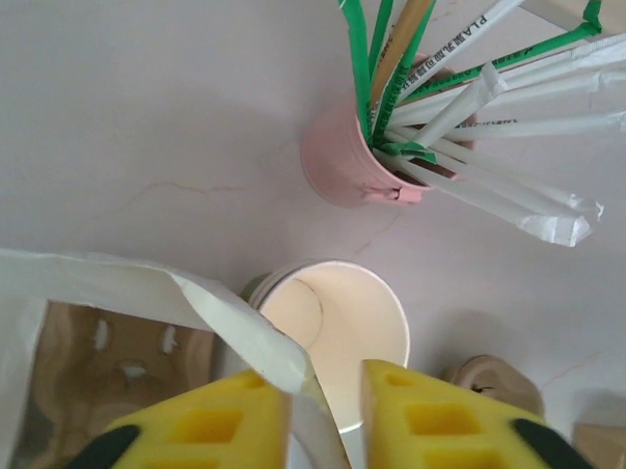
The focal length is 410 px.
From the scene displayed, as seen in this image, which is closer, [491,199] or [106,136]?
[491,199]

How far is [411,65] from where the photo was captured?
0.28 metres

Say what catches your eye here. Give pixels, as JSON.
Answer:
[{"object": "white paper bag", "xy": [142, 293]}]

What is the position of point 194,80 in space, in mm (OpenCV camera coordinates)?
(-97, -126, 332)

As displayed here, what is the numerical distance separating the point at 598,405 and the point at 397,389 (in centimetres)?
52.9

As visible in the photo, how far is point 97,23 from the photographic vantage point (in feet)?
1.02

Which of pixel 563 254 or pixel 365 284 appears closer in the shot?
pixel 365 284

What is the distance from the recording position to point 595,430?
44.0cm

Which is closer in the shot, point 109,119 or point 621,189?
point 109,119

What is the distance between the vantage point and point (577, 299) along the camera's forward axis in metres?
0.46

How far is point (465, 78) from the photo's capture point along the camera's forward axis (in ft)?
0.87

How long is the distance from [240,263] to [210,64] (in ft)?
0.55

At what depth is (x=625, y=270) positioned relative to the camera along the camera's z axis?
1.613ft

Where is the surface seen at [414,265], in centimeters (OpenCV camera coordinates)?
(9.8, 2.9, 39.3)

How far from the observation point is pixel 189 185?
327 mm

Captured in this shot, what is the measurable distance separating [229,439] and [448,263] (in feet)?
1.21

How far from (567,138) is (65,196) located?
1.694 feet

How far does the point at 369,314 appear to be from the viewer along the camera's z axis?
0.824ft
